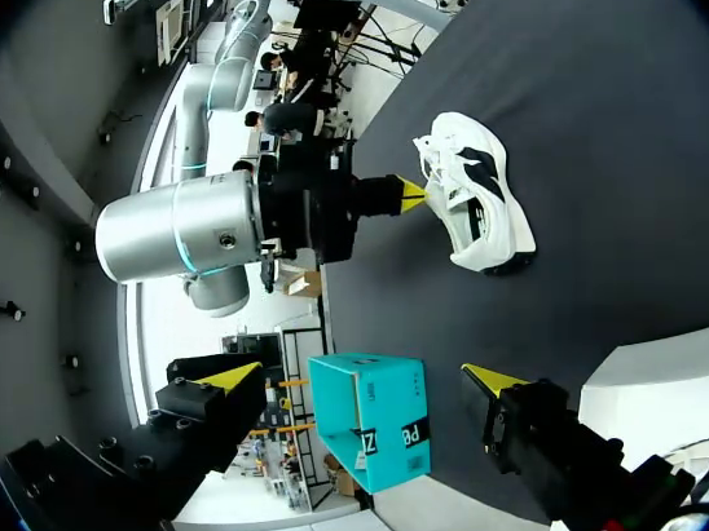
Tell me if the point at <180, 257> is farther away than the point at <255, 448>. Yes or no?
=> no
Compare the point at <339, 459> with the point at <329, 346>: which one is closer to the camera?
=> point at <339, 459>
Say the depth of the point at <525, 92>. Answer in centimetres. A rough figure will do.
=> 29
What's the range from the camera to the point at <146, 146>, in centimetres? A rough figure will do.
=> 248
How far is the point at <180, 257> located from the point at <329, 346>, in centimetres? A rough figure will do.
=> 332
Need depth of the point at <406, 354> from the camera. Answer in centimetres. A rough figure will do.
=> 60
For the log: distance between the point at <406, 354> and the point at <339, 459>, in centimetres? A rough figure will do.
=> 35
